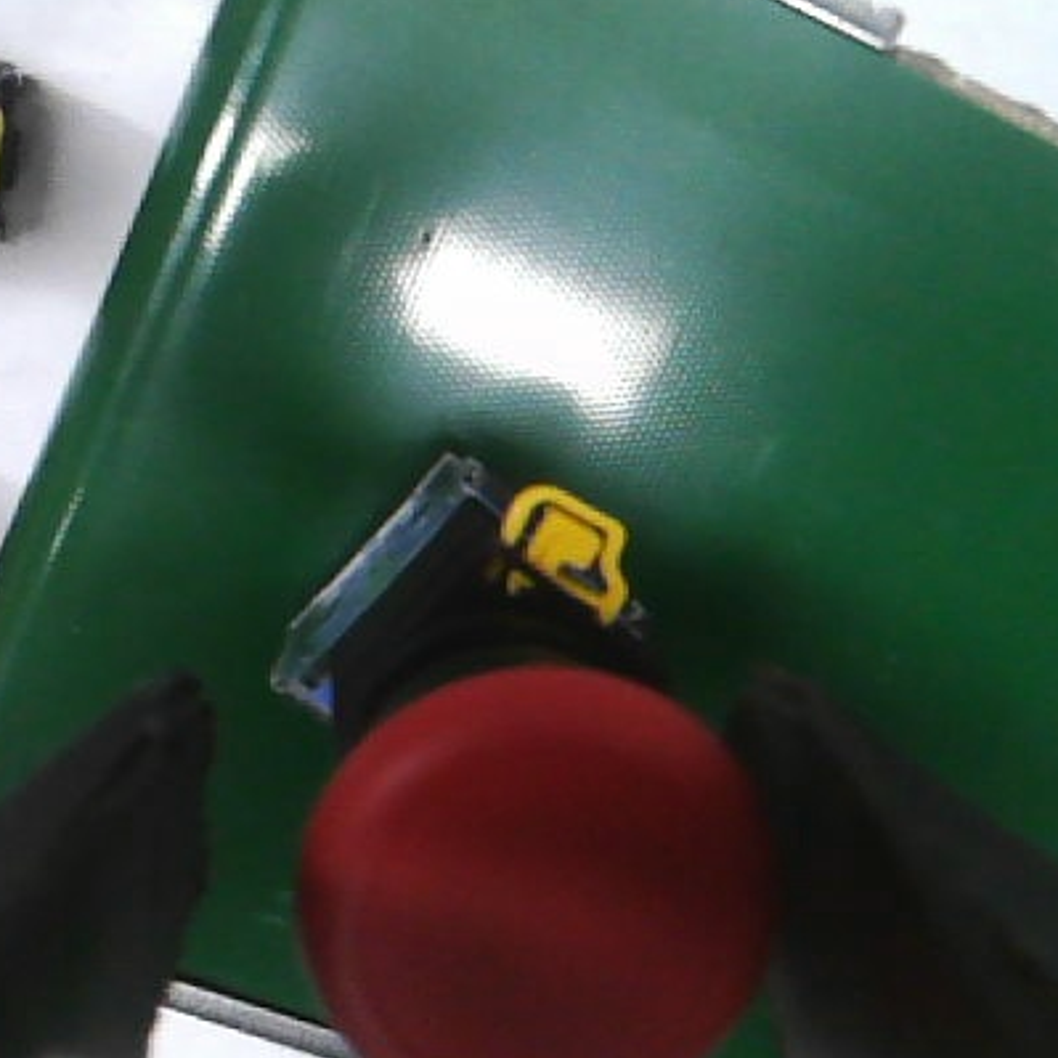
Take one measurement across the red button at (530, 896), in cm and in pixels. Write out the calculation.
Actual size ≈ 3.9 cm
Edges: (304, 925), (770, 866)
Apparent size = √((770 − 304)² + (925 − 866)²) = 470 px
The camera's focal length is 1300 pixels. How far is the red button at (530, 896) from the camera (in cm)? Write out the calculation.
Depth = focal length × actual size / apparent size = 1300 × 3.9 / 470 = 10.8 cm
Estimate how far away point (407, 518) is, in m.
0.161
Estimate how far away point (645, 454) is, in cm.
17.2
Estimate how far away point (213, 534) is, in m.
0.168
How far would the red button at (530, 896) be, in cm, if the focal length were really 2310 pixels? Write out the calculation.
Depth = focal length × actual size / apparent size = 2310 × 3.9 / 470 = 19.2 cm
